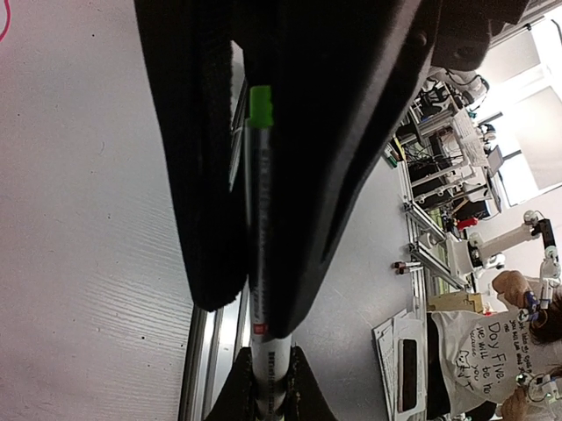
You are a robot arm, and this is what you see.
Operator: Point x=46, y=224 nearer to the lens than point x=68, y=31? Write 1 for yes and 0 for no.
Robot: 1
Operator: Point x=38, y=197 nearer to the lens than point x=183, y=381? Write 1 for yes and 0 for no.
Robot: 1
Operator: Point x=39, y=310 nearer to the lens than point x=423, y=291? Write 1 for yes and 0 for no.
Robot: 1
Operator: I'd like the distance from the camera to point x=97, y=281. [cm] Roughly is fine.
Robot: Its depth is about 24 cm.
